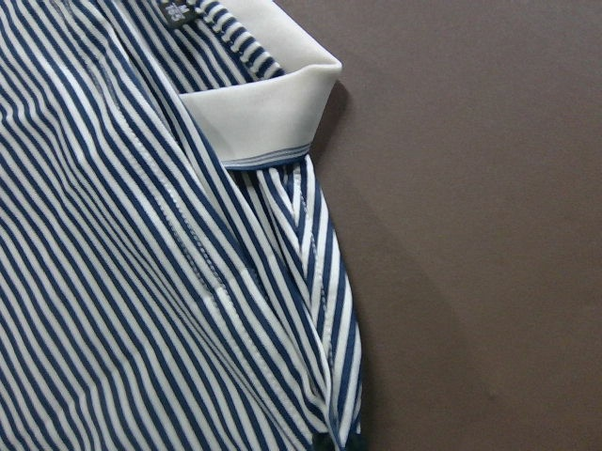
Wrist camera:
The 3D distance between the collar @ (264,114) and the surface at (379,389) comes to 0.121 m.
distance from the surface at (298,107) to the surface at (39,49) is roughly 0.136 m
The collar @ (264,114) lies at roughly 0.181 m from the camera.
